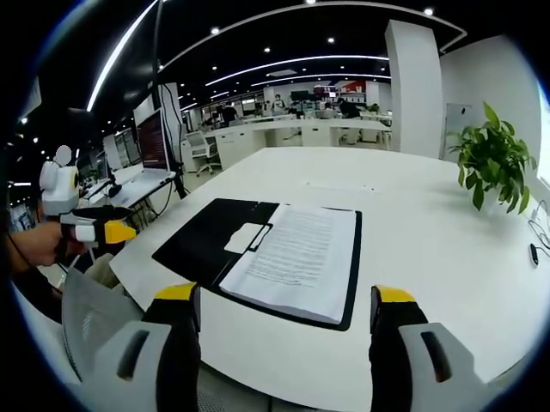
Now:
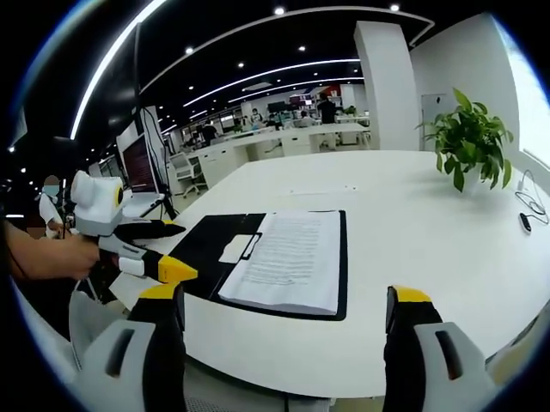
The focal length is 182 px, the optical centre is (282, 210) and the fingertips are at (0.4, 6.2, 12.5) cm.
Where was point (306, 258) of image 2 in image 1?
[315, 259]
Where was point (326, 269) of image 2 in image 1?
[335, 273]
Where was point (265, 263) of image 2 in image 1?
[273, 259]
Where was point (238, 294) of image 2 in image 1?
[240, 289]
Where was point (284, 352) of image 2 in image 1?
[281, 356]
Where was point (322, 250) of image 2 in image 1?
[333, 251]
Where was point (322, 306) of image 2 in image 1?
[326, 313]
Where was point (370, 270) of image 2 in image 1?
[380, 281]
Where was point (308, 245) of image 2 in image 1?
[319, 245]
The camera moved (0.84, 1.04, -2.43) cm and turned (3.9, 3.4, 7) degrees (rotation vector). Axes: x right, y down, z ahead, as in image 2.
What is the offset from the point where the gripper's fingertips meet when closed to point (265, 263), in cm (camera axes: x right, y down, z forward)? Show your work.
Same point in image 1: (273, 259)
Lens distortion: too large to triangulate
Estimated depth ≈ 36.0 cm
Right of the camera ≈ -3.3 cm
Down from the camera ≈ 10.9 cm
From the fingertips = (right, down, depth) - fingertips = (-3.3, 10.9, 36.0) - (0.4, 6.2, 12.5) = (-3.7, 4.7, 23.5) cm
Between the fingers? no
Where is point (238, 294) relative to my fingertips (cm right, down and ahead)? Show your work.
Same point in image 1: (240, 289)
Lens distortion: too large to triangulate
Estimated depth ≈ 29.7 cm
Right of the camera ≈ -7.9 cm
Down from the camera ≈ 15.2 cm
From the fingertips = (right, down, depth) - fingertips = (-7.9, 15.2, 29.7) - (0.4, 6.2, 12.5) = (-8.3, 9.0, 17.2) cm
Between the fingers? no
